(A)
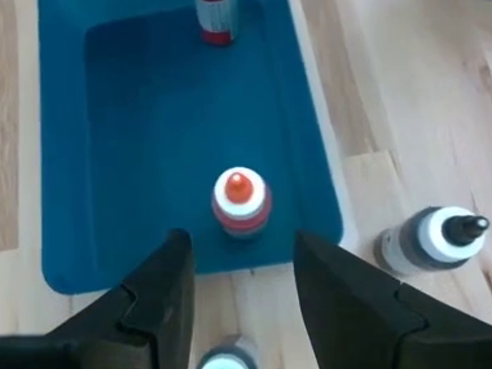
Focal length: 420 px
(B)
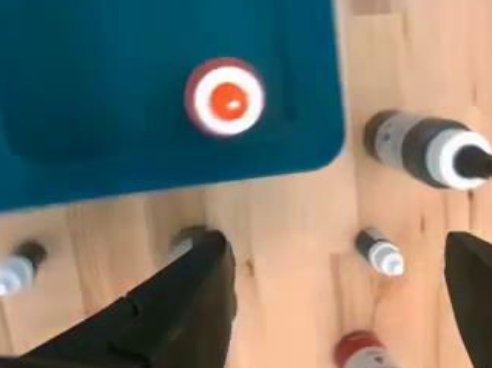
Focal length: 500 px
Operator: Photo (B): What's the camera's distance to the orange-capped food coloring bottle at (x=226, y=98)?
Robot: About 7.6in.
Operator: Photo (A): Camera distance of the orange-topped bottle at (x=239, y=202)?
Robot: About 8.7in.
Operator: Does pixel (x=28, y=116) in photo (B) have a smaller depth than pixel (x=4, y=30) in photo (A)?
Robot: Yes.
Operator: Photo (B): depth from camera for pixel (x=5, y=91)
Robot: About 11.1in.
